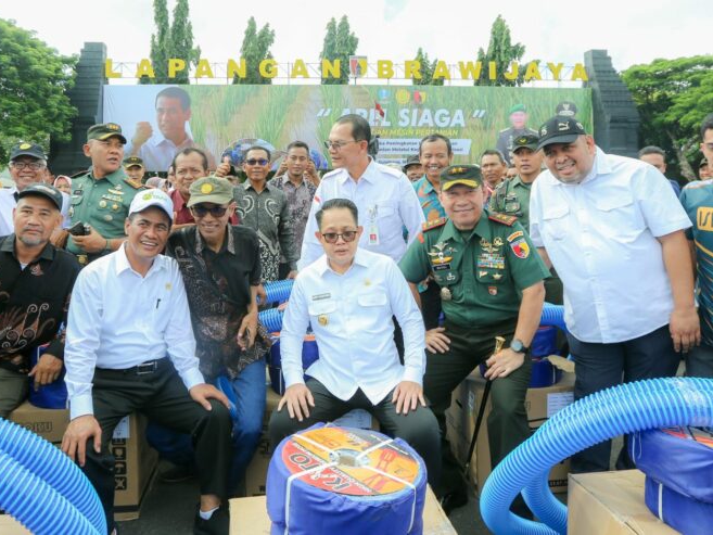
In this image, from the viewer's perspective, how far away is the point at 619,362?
3.10 meters

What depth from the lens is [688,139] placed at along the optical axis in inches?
1069

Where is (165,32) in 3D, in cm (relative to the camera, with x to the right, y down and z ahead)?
(-985, -1213, 2661)

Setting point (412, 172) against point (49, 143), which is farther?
point (49, 143)

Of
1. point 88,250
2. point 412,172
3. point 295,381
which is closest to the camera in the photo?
point 295,381

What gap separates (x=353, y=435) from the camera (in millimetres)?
2159

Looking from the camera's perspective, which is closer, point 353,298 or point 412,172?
point 353,298

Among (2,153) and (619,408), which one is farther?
(2,153)

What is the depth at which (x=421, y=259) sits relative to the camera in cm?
353

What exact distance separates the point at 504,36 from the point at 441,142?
2700 centimetres

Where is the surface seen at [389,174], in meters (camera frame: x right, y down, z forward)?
(0.24, -0.72, 4.09)

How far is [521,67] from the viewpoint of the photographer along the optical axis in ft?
89.5

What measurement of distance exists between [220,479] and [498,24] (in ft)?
102

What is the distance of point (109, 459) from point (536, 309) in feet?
8.25

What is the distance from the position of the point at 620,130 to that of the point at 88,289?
90.3 ft

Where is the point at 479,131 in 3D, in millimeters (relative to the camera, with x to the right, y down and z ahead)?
(5326, -5936, 23583)

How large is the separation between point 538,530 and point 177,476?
223cm

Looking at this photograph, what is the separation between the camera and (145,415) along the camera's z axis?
119 inches

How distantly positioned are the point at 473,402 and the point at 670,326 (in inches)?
46.6

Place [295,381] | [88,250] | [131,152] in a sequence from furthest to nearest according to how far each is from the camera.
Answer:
[131,152]
[88,250]
[295,381]

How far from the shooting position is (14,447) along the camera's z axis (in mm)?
1828

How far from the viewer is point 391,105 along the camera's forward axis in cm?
2317

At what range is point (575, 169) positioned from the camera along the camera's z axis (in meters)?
3.03
